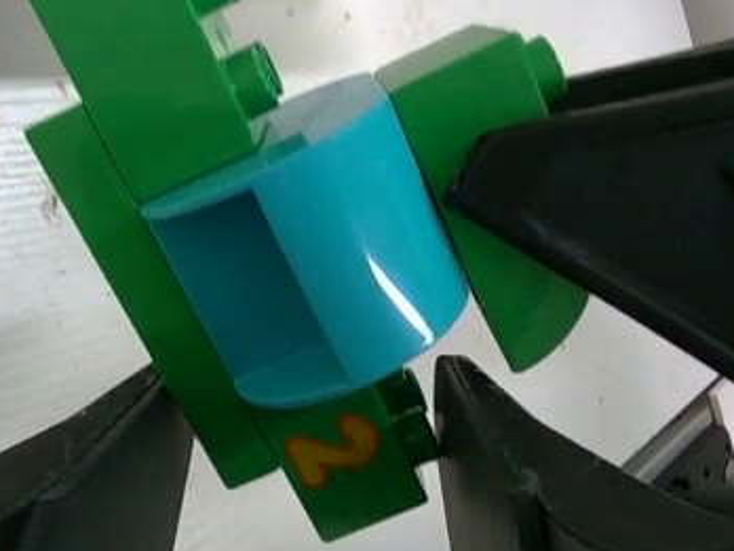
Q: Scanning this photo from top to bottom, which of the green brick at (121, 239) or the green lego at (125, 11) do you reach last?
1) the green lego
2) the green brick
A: 2
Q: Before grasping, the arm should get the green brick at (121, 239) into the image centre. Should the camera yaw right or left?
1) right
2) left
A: 2
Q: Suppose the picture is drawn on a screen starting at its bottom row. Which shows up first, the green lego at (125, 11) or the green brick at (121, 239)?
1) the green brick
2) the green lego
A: 1
